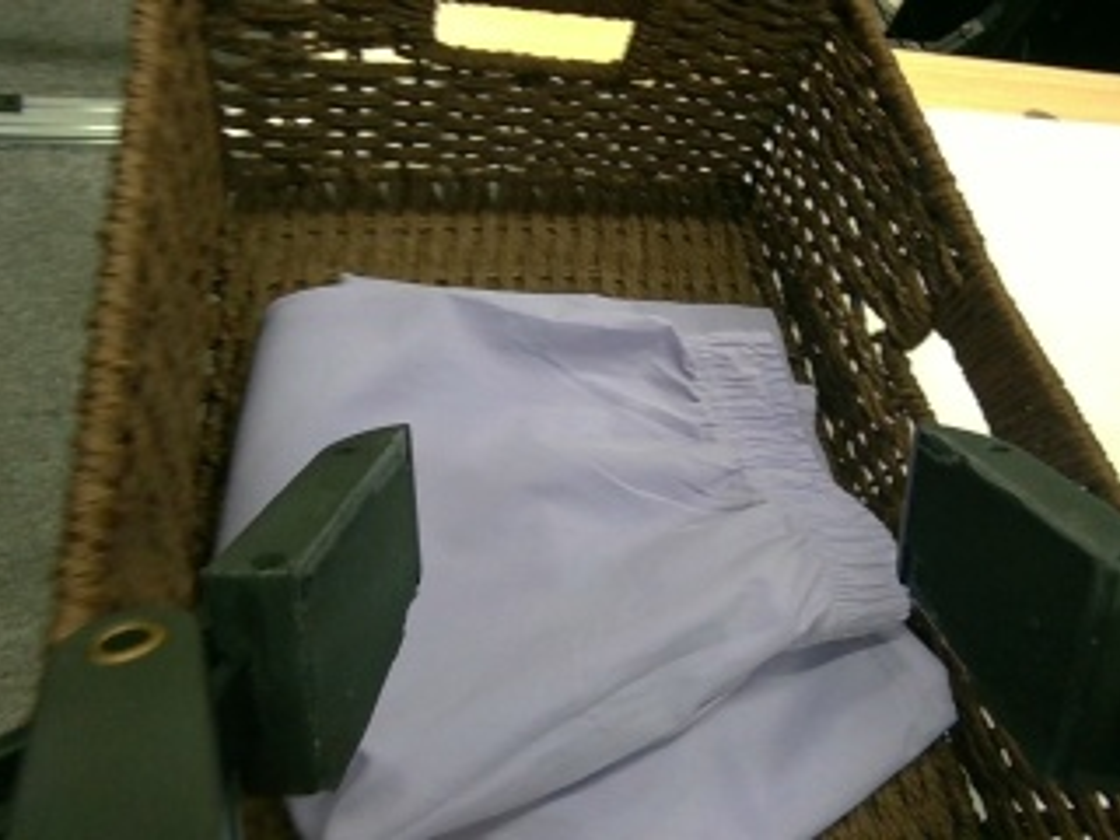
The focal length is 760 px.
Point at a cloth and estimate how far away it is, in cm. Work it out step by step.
Pixel: (649, 551)
Opposite edges: (497, 295), (614, 763)
Apparent size = √((614 − 497)² + (763 − 295)²) = 482 px
Actual size ≈ 16.5 cm
Distance from the camera = focal length × actual size / apparent size = 760 × 16.5 / 482 = 26.0 cm
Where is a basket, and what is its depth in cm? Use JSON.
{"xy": [708, 169], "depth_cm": 38.8}
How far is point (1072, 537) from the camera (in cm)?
7.1
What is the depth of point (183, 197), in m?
0.22
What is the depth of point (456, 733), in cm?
20.0
